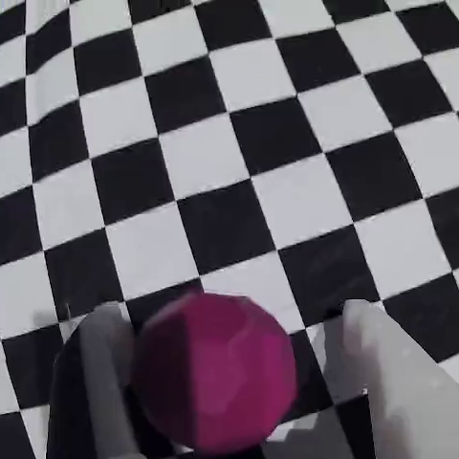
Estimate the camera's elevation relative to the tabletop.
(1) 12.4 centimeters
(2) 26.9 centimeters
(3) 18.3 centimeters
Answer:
1
